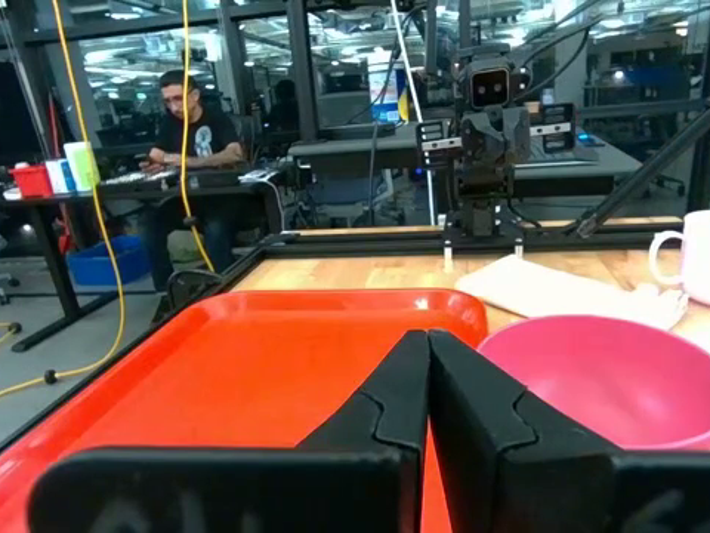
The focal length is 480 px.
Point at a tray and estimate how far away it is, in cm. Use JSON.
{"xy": [250, 367], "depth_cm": 47.9}
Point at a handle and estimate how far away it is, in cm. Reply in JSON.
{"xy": [667, 280], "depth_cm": 54.5}
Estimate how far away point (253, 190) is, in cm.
195.3
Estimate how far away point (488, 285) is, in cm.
61.0
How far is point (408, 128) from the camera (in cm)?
120.2
